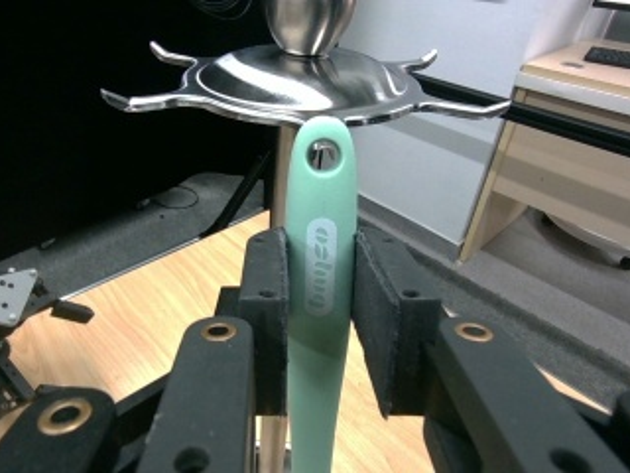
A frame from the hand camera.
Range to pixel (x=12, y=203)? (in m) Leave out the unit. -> 1.368
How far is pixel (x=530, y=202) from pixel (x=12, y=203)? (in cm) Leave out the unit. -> 172.4
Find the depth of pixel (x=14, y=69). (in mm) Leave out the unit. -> 1190
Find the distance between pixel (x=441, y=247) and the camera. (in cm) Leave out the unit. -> 171.5
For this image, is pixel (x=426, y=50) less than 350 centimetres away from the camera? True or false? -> True
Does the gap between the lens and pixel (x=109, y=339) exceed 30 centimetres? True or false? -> True
